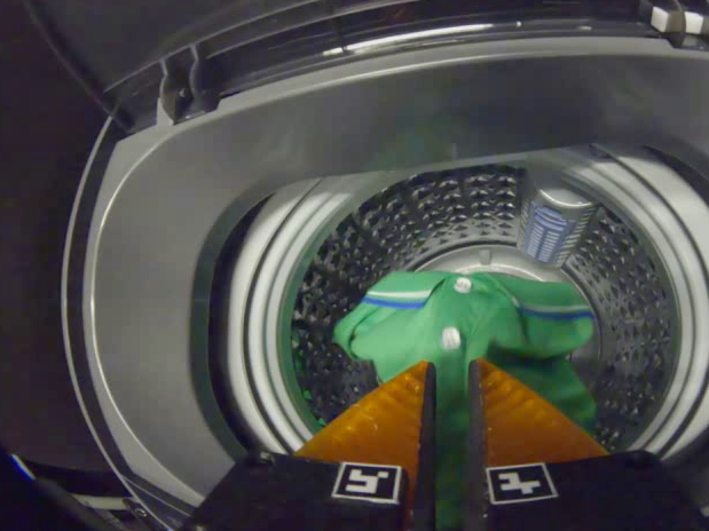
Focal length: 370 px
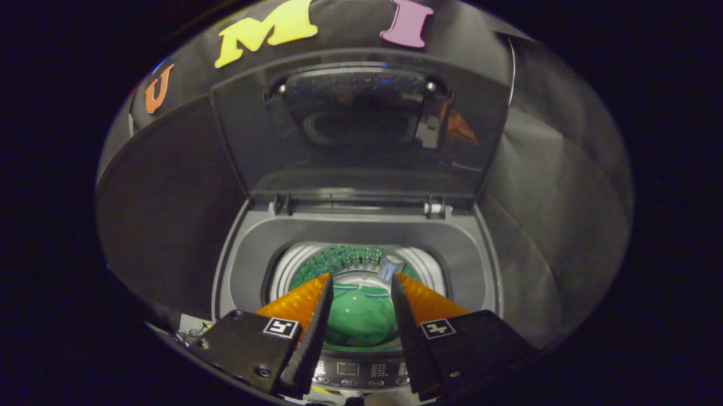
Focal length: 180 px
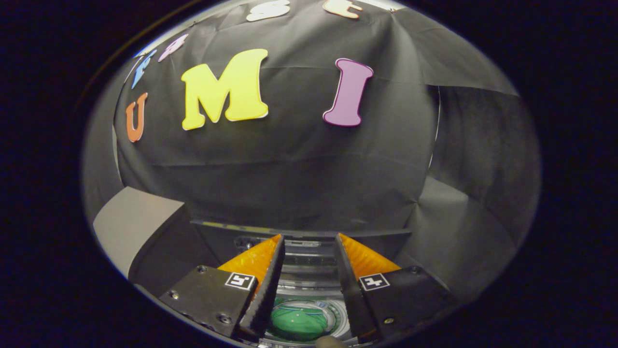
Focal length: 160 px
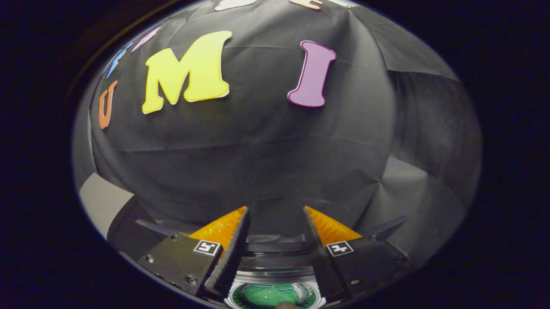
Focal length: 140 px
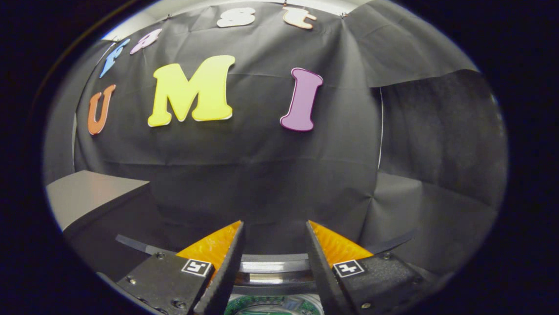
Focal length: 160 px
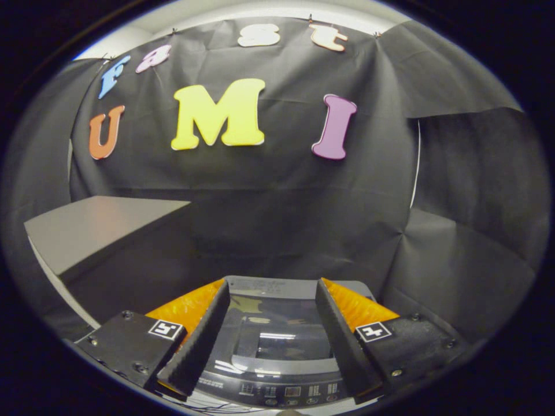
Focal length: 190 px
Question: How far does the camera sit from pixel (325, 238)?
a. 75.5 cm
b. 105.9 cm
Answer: a

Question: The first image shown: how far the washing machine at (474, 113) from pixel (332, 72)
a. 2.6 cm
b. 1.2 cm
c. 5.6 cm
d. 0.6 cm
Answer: c

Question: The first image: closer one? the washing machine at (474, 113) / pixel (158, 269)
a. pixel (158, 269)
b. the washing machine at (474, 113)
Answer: b

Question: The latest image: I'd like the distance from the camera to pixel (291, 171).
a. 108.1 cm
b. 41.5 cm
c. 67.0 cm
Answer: c

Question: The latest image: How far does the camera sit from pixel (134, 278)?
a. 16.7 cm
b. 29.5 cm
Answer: a

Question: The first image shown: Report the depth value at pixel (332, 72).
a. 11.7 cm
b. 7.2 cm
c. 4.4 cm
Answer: a

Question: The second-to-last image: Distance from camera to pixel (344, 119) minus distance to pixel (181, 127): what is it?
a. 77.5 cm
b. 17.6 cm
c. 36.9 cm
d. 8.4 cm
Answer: d

